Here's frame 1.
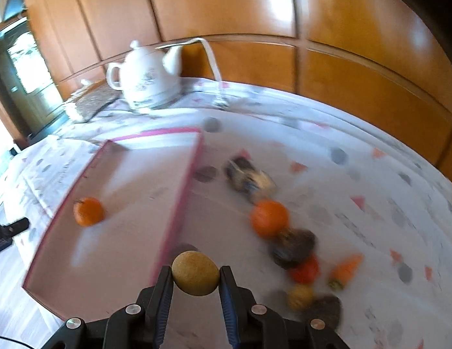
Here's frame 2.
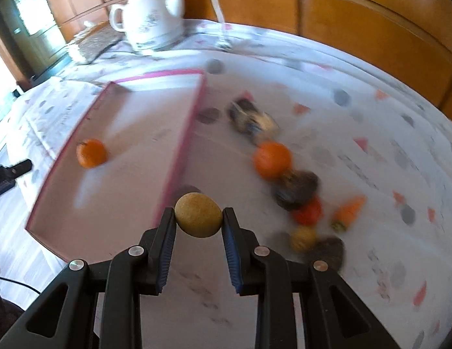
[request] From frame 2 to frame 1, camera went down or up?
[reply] up
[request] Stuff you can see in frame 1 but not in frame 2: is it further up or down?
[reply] up
